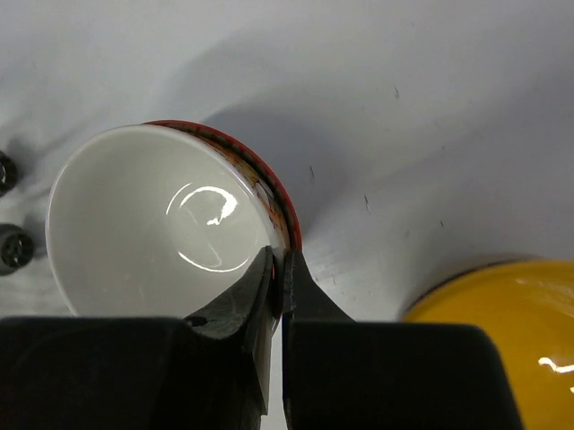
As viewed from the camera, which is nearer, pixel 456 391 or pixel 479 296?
pixel 456 391

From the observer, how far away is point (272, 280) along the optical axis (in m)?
0.112

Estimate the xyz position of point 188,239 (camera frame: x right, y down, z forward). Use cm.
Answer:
(-5.9, 1.5, 19.9)

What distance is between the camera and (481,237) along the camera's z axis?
19.5 centimetres

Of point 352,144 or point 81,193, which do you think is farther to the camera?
point 352,144

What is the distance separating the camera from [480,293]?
7.49 inches

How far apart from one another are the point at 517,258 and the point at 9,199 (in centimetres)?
32.8

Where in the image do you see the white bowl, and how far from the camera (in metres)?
[152,224], 0.191 metres

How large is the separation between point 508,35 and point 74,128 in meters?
0.250

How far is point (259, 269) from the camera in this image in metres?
0.114

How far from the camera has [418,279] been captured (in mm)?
207

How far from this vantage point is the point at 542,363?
195 mm

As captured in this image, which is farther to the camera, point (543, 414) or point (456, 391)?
point (543, 414)

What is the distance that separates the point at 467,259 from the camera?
199 mm

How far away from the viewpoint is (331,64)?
18.6cm

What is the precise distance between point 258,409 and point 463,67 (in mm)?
178

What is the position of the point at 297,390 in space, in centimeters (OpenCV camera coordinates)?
(0.0, 1.5, 2.9)

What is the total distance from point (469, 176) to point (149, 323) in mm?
191
